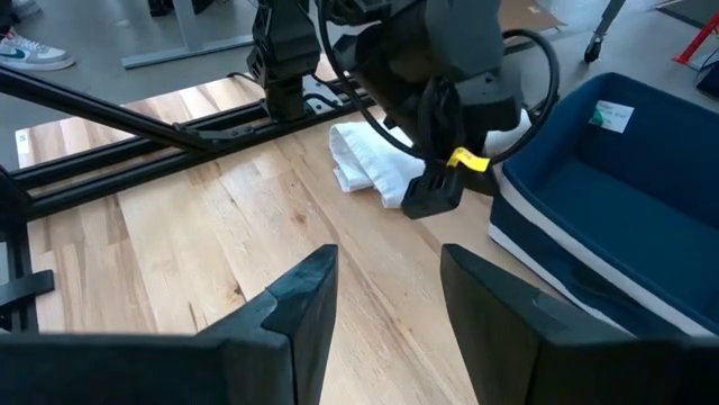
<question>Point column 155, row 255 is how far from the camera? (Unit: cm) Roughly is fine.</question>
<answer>41</answer>
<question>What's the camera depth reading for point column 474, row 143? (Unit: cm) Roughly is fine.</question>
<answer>33</answer>
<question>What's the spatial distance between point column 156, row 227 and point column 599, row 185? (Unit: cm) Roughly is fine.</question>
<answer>62</answer>
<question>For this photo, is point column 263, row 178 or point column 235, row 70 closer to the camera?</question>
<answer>point column 263, row 178</answer>
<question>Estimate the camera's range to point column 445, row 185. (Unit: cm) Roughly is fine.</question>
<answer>30</answer>
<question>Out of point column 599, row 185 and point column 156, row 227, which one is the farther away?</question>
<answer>point column 599, row 185</answer>
